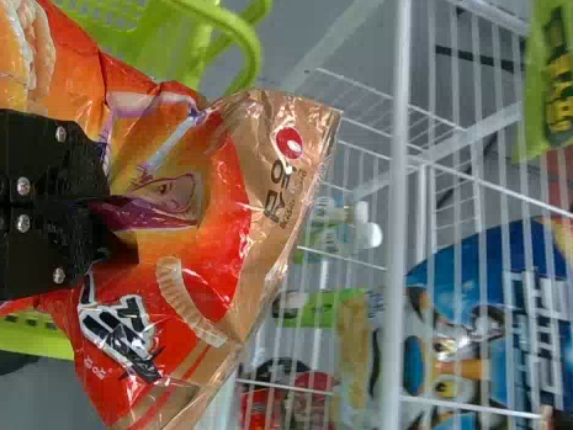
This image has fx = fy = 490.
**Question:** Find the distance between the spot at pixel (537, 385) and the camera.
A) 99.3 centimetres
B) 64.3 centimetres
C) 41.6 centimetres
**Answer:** C

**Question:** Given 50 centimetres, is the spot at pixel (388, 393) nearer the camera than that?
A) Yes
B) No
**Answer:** A

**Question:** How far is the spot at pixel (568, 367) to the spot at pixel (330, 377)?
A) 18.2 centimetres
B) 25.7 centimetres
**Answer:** B

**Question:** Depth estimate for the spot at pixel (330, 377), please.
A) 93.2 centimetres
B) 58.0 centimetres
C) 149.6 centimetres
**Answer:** B

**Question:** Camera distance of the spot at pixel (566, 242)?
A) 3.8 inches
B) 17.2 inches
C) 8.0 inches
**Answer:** B

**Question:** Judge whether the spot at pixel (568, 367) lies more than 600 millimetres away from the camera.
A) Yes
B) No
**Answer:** B

